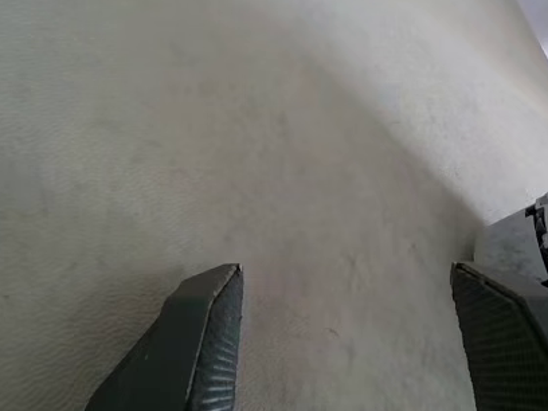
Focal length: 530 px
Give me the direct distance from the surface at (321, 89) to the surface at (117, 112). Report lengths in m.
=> 0.086 metres
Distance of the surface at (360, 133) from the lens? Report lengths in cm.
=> 18.6 centimetres
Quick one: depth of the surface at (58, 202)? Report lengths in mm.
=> 95 millimetres
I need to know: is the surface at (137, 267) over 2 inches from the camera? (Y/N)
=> Y
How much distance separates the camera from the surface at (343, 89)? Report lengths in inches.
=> 7.6 inches
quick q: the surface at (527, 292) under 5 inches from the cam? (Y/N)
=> Y
